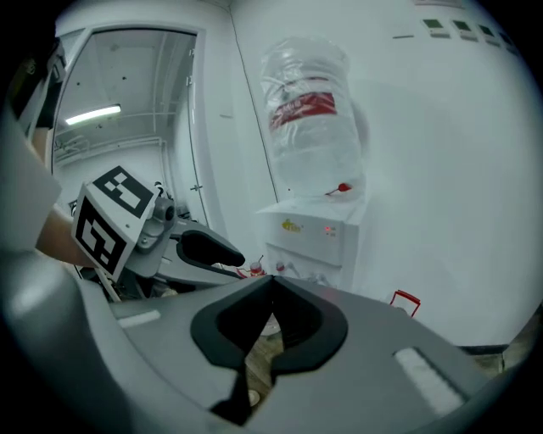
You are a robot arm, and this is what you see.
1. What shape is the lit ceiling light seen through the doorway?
Long and straight, like a bar
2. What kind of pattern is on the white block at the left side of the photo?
Black and white square marker patterns
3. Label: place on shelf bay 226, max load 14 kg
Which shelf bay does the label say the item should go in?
Shelf bay 226
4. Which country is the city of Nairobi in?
Nairobi is in Kenya.
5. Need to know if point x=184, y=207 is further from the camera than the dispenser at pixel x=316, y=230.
Yes
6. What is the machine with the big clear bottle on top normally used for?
It is used for serving drinking water.
